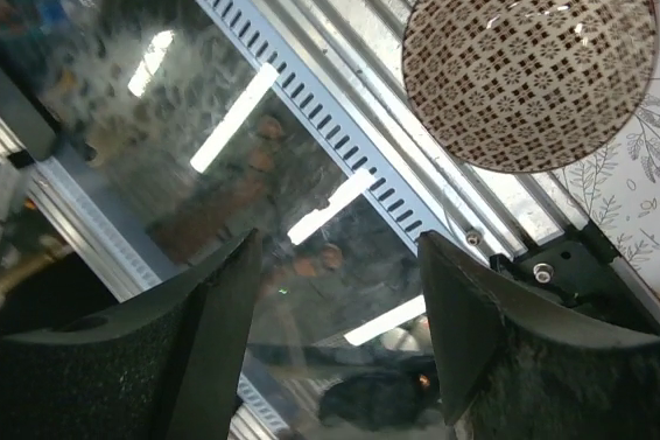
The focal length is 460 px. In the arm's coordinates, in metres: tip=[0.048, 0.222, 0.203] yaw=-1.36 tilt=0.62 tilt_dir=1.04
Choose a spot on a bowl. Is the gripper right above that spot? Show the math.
Bowl: pixel (532, 50)
Spot straight below the gripper: (444, 111)
Gap right in the picture ≈ 0.037 m
Gap up in the picture ≈ 0.036 m
Picture right, in the arm's axes = (cos(yaw), sin(yaw)) = (cos(-1.36), sin(-1.36)) = (0.209, -0.978)
Picture up, in the arm's axes = (-sin(yaw), cos(yaw)) = (0.978, 0.209)
Move = gap right × picture right + gap up × picture up = 0.037 × (0.209, -0.978) + 0.036 × (0.978, 0.209) = (0.043, -0.029) m
Target = tip + move = (0.048, 0.222) + (0.043, -0.029) = (0.091, 0.193) m
Distance to move = √(0.043² + (-0.029)²) = 0.052 m
Lined up (within 0.02 m)? 0.052 ≥ 0.02, so no
